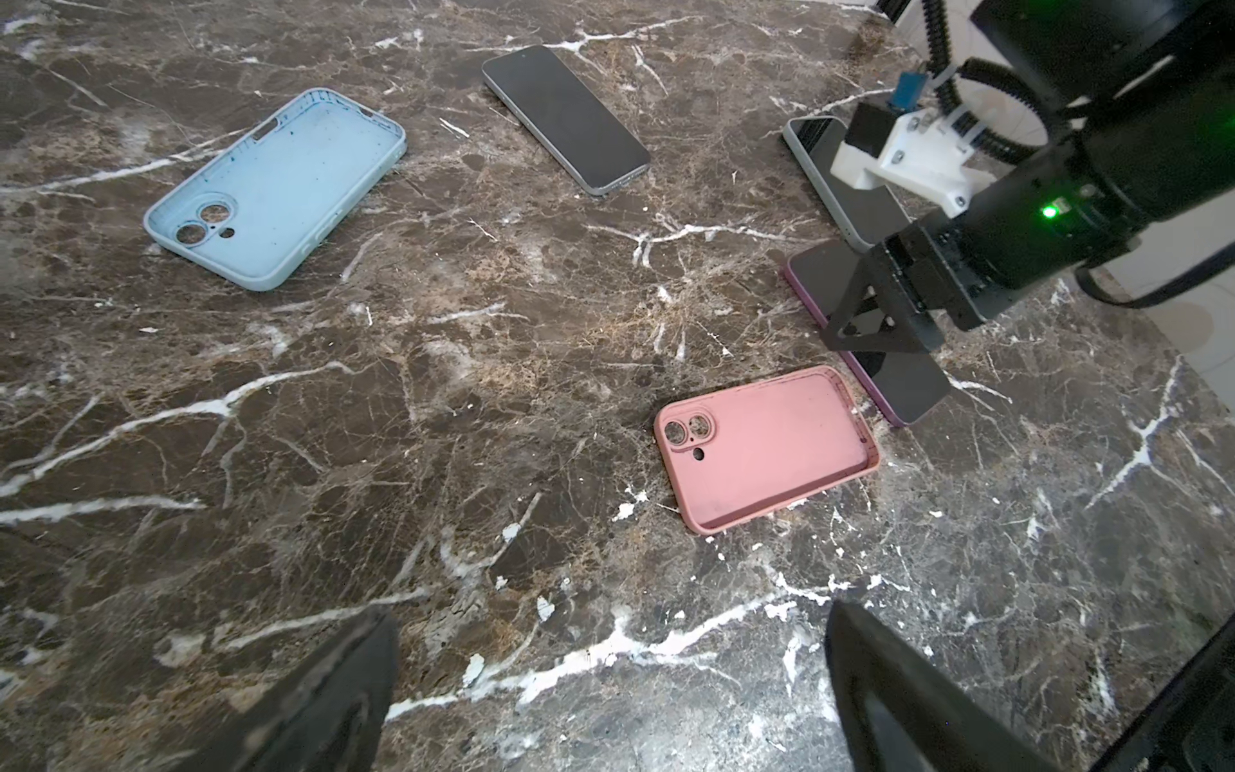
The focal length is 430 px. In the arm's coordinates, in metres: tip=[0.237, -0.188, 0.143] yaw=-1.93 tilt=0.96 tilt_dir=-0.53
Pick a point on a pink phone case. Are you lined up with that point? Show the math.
Pink phone case: at (769, 441)
Spot straight below the gripper: (542, 632)
Offset right in the image ≈ 0.141 m
Offset up in the image ≈ 0.101 m
Image right, in the arm's axes = (cos(yaw), sin(yaw)) = (cos(-1.93), sin(-1.93)) = (-0.352, -0.936)
Image up, in the arm's axes = (-sin(yaw), cos(yaw)) = (0.936, -0.352)
Move = offset right × image right + offset up × image up = 0.141 × (-0.352, -0.936) + 0.101 × (0.936, -0.352) = (0.045, -0.168) m
Goal = tip + move = (0.237, -0.188) + (0.045, -0.168) = (0.282, -0.356) m
Length of the move = √(0.045² + (-0.168)²) = 0.174 m
Lined up (within 0.02 m)? 0.174 ≥ 0.02, so no
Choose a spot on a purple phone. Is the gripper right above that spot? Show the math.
Purple phone: at (907, 384)
Spot straight below the gripper: (542, 632)
Offset right in the image ≈ 0.265 m
Offset up in the image ≈ 0.152 m
Image right, in the arm's axes = (cos(yaw), sin(yaw)) = (cos(-1.93), sin(-1.93)) = (-0.352, -0.936)
Image up, in the arm's axes = (-sin(yaw), cos(yaw)) = (0.936, -0.352)
Move = offset right × image right + offset up × image up = 0.265 × (-0.352, -0.936) + 0.152 × (0.936, -0.352) = (0.049, -0.302) m
Goal = tip + move = (0.237, -0.188) + (0.049, -0.302) = (0.286, -0.490) m
Length of the move = √(0.049² + (-0.302)²) = 0.306 m
Lined up (within 0.02 m)? 0.306 ≥ 0.02, so no
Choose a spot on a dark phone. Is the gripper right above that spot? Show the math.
Dark phone: at (529, 78)
Spot straight below the gripper: (542, 632)
Offset right in the image ≈ -0.036 m
Offset up in the image ≈ 0.382 m
Image right, in the arm's axes = (cos(yaw), sin(yaw)) = (cos(-1.93), sin(-1.93)) = (-0.352, -0.936)
Image up, in the arm's axes = (-sin(yaw), cos(yaw)) = (0.936, -0.352)
Move = offset right × image right + offset up × image up = -0.036 × (-0.352, -0.936) + 0.382 × (0.936, -0.352) = (0.370, -0.101) m
Goal = tip + move = (0.237, -0.188) + (0.370, -0.101) = (0.607, -0.289) m
Length of the move = √(0.370² + (-0.101)²) = 0.384 m
Lined up (within 0.02 m)? 0.384 ≥ 0.02, so no
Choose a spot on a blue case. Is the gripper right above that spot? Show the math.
Blue case: at (246, 218)
Spot straight below the gripper: (542, 632)
Offset right in the image ≈ -0.190 m
Offset up in the image ≈ 0.207 m
Image right, in the arm's axes = (cos(yaw), sin(yaw)) = (cos(-1.93), sin(-1.93)) = (-0.352, -0.936)
Image up, in the arm's axes = (-sin(yaw), cos(yaw)) = (0.936, -0.352)
Move = offset right × image right + offset up × image up = -0.190 × (-0.352, -0.936) + 0.207 × (0.936, -0.352) = (0.261, 0.105) m
Goal = tip + move = (0.237, -0.188) + (0.261, 0.105) = (0.498, -0.083) m
Length of the move = √(0.261² + 0.105²) = 0.281 m
Lined up (within 0.02 m)? 0.281 ≥ 0.02, so no
